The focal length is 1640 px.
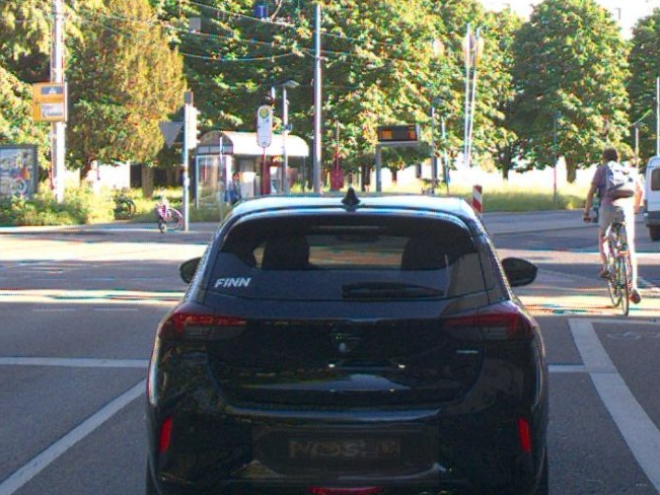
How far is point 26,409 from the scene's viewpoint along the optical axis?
11131mm

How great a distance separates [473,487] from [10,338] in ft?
33.1

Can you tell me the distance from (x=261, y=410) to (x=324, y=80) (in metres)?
68.8

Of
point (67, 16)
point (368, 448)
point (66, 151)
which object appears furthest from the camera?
point (67, 16)

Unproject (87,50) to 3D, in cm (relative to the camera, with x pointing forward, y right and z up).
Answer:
(6272, -920, 718)

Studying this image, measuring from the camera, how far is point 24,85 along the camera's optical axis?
6082 cm

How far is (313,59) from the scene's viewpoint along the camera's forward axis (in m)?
73.4

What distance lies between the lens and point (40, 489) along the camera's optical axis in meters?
8.27

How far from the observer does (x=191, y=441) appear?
21.5ft

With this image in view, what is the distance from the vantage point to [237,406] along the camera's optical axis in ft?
21.4

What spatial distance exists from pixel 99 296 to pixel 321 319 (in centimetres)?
1499

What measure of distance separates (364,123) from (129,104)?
1574cm

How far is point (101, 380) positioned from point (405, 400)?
21.4 ft

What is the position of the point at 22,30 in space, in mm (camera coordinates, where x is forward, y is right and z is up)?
(59379, -11032, 7443)

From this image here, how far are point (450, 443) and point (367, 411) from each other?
1.14ft

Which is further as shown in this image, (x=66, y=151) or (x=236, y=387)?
(x=66, y=151)

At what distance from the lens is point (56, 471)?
8702mm

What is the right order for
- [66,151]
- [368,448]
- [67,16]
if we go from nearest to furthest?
1. [368,448]
2. [66,151]
3. [67,16]

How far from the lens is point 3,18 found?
2270 inches

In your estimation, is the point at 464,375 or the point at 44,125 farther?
the point at 44,125

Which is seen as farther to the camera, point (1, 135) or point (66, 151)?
point (1, 135)

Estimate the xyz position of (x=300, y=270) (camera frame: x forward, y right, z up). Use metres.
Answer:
(6.65, -0.12, -0.09)

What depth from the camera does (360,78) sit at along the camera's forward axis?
7536 centimetres
